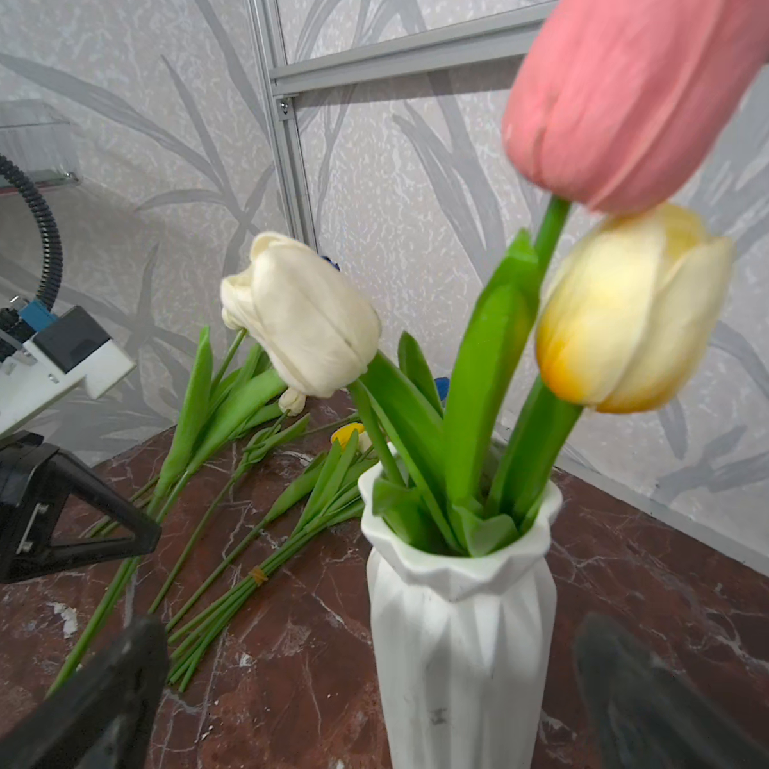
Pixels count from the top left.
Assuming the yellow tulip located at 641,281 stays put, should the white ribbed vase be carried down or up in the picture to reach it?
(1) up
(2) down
(1)
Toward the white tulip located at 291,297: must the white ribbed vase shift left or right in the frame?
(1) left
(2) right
(1)
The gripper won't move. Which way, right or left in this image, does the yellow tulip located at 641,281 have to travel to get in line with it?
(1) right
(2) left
(2)
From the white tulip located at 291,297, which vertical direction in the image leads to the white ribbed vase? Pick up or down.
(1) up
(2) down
(2)
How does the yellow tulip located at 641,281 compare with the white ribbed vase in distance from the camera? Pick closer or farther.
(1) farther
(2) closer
(2)
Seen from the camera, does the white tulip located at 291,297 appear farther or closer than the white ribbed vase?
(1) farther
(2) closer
(2)
